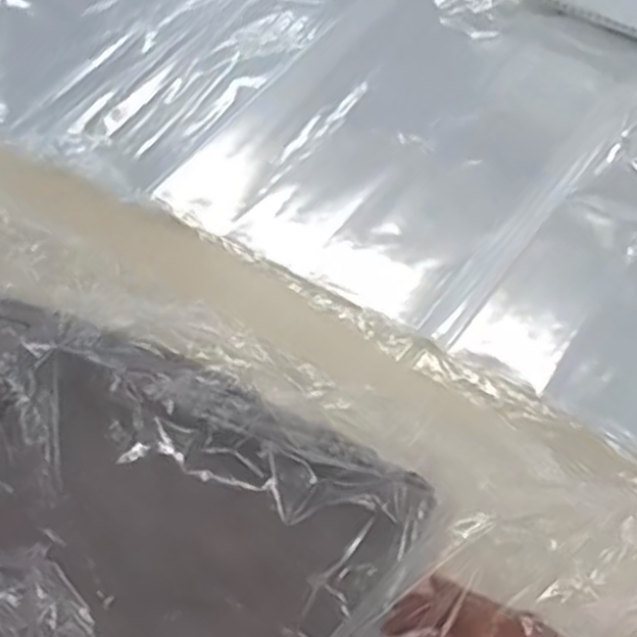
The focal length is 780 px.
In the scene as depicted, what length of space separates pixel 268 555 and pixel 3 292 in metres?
0.40

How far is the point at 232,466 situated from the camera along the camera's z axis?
0.65m

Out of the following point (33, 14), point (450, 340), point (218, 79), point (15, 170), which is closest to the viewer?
point (450, 340)

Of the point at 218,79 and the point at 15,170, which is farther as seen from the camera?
the point at 218,79

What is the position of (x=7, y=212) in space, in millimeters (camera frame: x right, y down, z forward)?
(-323, -106, 849)

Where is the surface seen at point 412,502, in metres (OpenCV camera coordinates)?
(0.077, 0.151, 0.619)

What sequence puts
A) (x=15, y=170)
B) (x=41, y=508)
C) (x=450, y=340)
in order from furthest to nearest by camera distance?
1. (x=15, y=170)
2. (x=450, y=340)
3. (x=41, y=508)

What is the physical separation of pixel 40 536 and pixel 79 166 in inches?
17.34

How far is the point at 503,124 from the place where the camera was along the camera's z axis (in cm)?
92.5

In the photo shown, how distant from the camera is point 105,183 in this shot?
88.8 cm

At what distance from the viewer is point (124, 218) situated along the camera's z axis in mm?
847

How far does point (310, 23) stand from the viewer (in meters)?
1.05

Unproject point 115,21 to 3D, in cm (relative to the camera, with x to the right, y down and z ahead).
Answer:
(-26.4, -38.4, 109.3)

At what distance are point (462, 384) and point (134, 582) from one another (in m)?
0.34

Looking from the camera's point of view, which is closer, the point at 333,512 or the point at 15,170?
the point at 333,512

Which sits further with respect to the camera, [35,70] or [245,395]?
[35,70]

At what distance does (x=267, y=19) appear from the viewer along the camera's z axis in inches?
42.01

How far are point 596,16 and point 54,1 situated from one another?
2.327 feet

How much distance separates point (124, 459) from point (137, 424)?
0.03 metres

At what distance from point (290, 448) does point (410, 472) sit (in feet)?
0.34

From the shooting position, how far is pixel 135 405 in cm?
68.9

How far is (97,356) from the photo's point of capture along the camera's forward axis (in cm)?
71.5

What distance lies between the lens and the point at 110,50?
1073 mm
